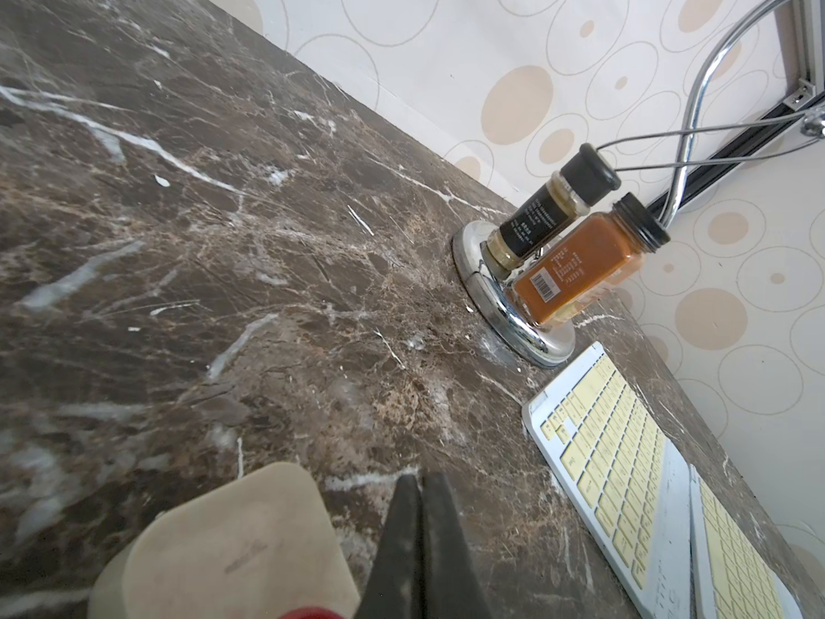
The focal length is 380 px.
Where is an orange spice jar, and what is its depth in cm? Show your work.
Pixel: (598, 255)
Edge pixels: (564, 238), (608, 288)
Size in the image = sqrt((608 - 564)^2 + (288 - 238)^2) = 67 px
Real size ≈ 4.6 cm
Depth = focal length * real size / size in the image = 380 * 4.6 / 67 = 26.1 cm
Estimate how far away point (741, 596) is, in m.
0.305
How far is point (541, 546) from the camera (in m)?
0.194
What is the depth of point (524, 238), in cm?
31.0
